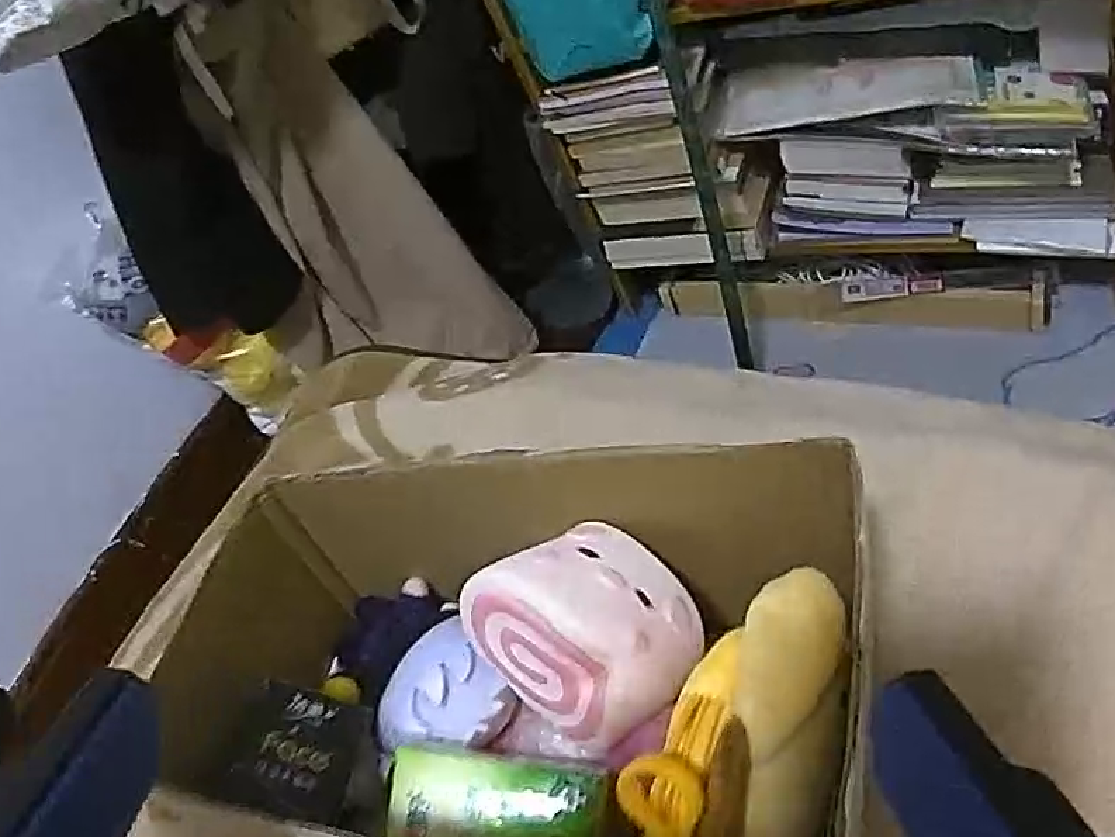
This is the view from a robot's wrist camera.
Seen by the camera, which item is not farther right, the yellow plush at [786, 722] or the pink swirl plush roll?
the pink swirl plush roll
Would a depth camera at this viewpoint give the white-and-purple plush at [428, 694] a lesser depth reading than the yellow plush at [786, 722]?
no
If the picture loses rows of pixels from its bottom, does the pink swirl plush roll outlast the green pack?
yes
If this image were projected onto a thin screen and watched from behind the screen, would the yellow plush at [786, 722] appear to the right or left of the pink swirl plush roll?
left
